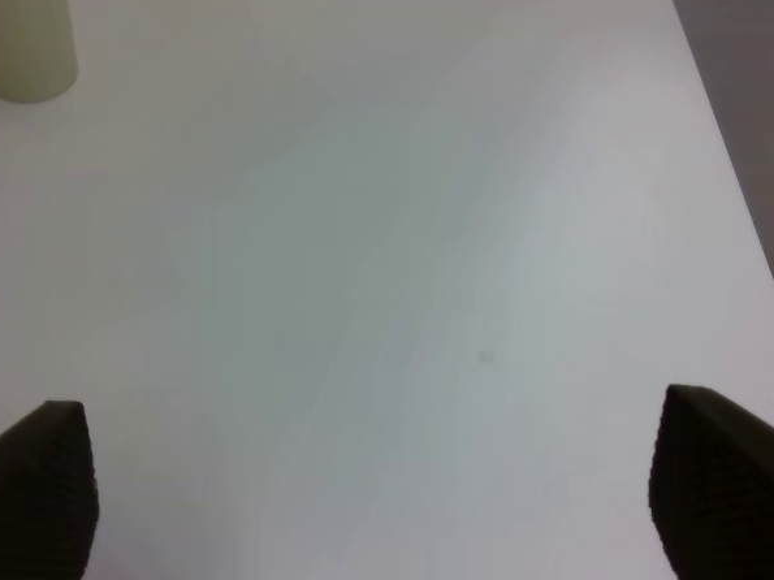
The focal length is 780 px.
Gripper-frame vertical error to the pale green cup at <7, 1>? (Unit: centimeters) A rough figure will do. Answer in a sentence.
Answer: For the arm to point straight at the pale green cup at <7, 1>, its up/down shift in the gripper's own frame is 5 centimeters up.
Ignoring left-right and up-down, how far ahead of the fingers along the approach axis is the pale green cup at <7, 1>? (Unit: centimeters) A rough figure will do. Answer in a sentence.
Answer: The remaining forward travel before the fingers are even with the pale green cup at <7, 1> is 32 centimeters.
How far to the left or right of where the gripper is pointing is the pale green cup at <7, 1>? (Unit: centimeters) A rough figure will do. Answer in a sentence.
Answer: I need to move sideways to line up with the pale green cup at <7, 1>, and the move is 18 centimeters left.
